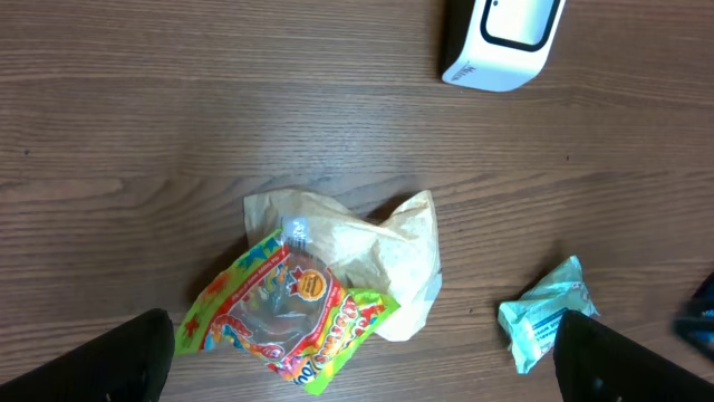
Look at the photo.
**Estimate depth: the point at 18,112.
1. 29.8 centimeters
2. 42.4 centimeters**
1. 29.8 centimeters

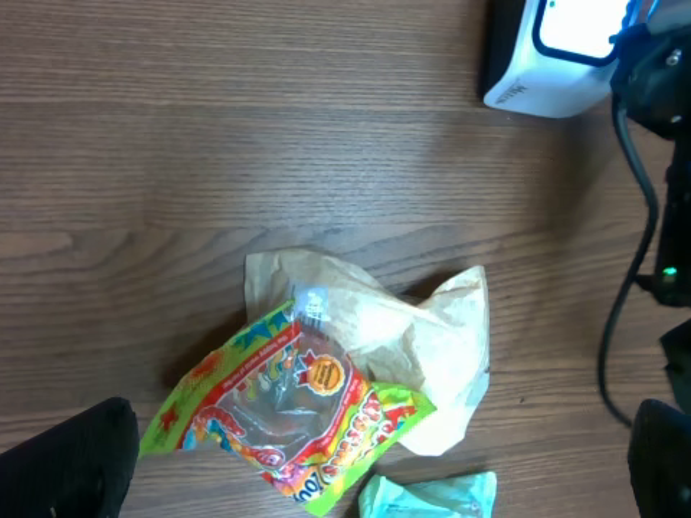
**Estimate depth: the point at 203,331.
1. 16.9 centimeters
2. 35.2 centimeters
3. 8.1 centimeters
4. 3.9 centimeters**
2. 35.2 centimeters

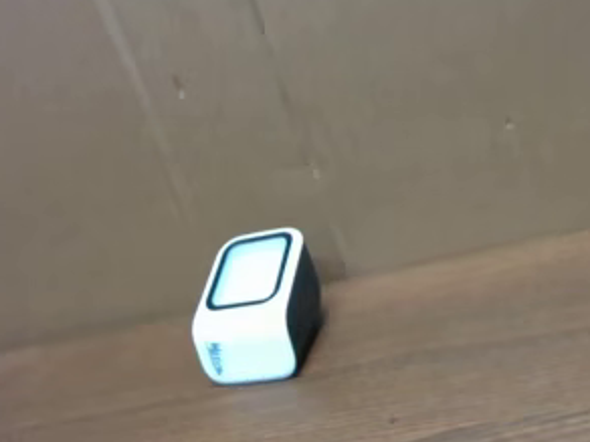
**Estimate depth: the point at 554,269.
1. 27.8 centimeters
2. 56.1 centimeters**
2. 56.1 centimeters

